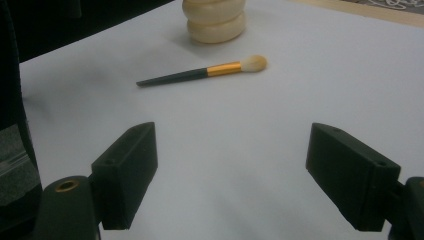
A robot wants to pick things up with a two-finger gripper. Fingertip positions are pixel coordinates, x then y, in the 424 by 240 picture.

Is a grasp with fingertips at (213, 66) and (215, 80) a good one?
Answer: Yes

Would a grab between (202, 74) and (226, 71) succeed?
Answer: No

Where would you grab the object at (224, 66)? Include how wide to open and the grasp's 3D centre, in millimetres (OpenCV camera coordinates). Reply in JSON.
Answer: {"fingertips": [[195, 67], [200, 84]], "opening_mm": 43, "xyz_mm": [-19, -62, 303]}

